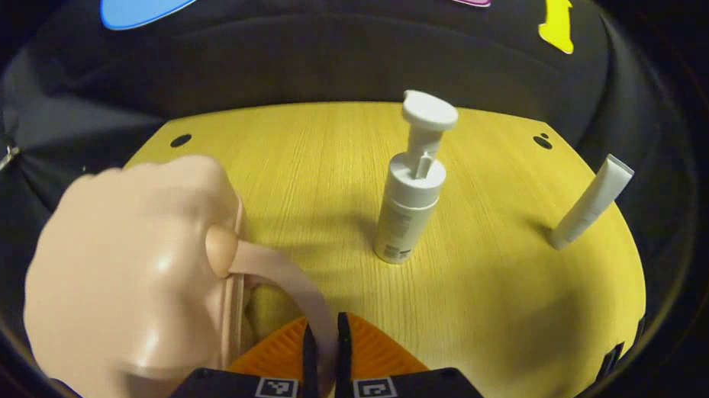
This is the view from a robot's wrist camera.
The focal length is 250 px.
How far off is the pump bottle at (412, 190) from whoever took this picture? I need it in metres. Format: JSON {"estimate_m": 0.181}
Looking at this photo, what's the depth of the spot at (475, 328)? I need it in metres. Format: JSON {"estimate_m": 0.203}
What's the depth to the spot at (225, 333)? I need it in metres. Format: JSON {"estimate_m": 0.115}
